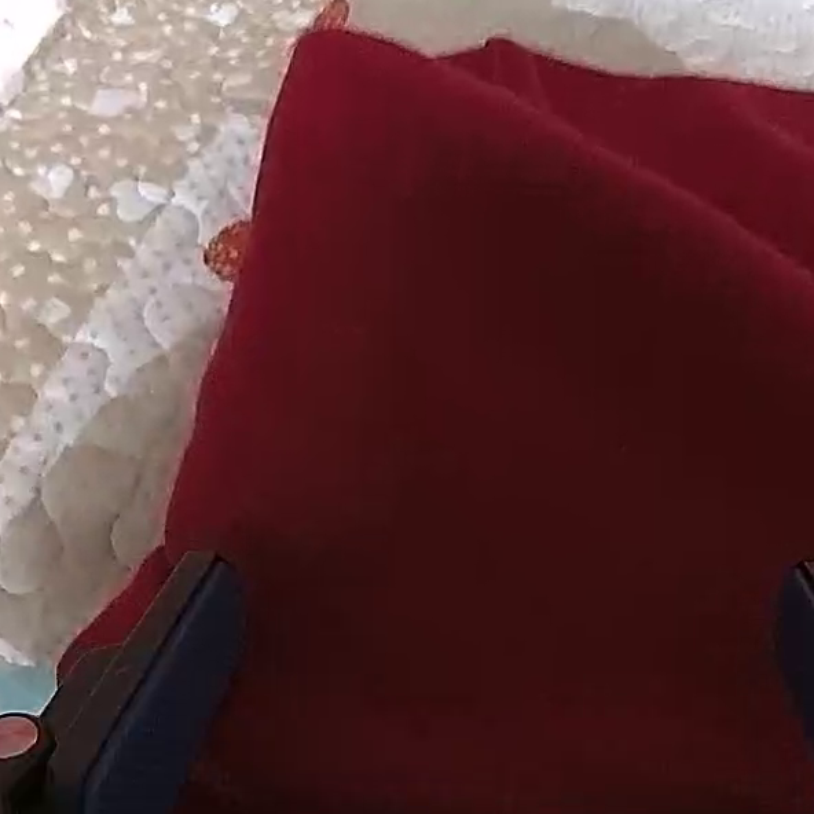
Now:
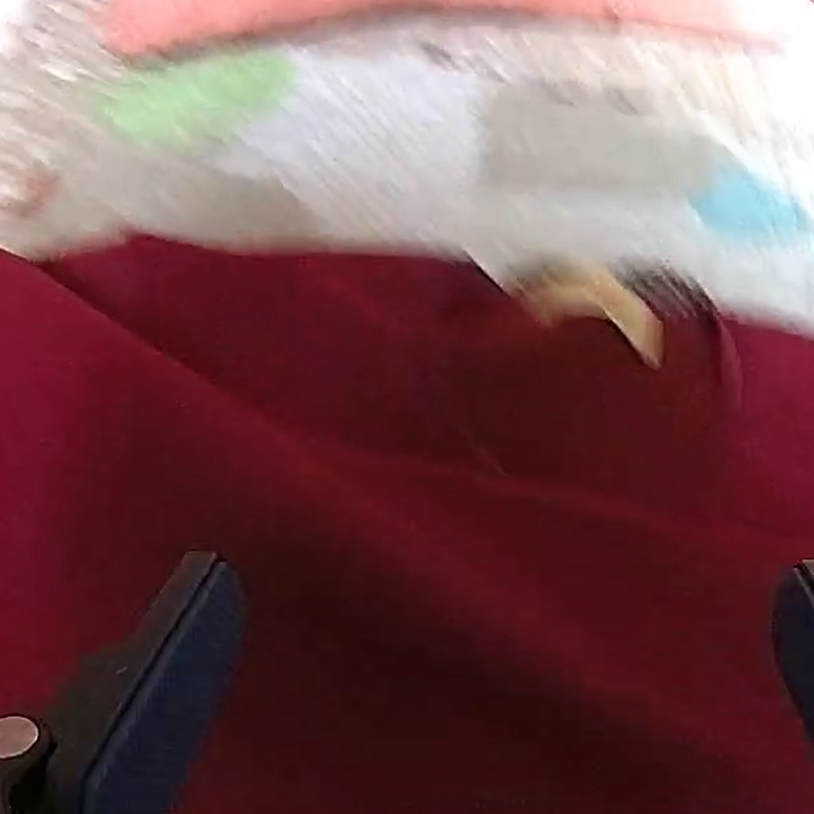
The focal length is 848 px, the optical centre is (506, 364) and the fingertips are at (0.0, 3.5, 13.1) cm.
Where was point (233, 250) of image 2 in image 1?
[616, 73]
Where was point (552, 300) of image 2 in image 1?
out of view
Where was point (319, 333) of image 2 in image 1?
[757, 166]
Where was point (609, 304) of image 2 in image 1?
out of view
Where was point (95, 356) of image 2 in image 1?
[502, 171]
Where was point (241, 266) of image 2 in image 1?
[631, 89]
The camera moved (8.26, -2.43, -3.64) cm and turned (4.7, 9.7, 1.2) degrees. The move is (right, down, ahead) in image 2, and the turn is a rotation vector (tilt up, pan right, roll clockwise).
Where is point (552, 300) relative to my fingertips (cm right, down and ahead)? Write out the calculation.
Match in image 1: out of view, so can't triangulate
Depth by eye ~ 27.8 cm
Right of the camera = (x - centre x) * depth / focal length = (552 - 506) * 27.8 / 848 = 1.5 cm
Down from the camera = (y - centre y) * depth / focal length = (300 - 364) * 27.8 / 848 = -2.1 cm
Offset = (right, down, depth) - fingertips = (1.5, -2.1, 27.8) - (0.0, 3.5, 13.1) = (1.5, -5.6, 14.7) cm
Between the fingers? no
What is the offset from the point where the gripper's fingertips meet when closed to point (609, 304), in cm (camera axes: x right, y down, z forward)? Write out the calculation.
Match in image 1: out of view, so can't triangulate
Depth by eye ~ 28.3 cm
Right of the camera = (x - centre x) * depth / focal length = (609 - 506) * 28.3 / 848 = 3.4 cm
Down from the camera = (y - centre y) * depth / focal length = (304 - 364) * 28.3 / 848 = -2.0 cm
Offset = (right, down, depth) - fingertips = (3.4, -2.0, 28.3) - (0.0, 3.5, 13.1) = (3.4, -5.5, 15.2) cm
Between the fingers? no
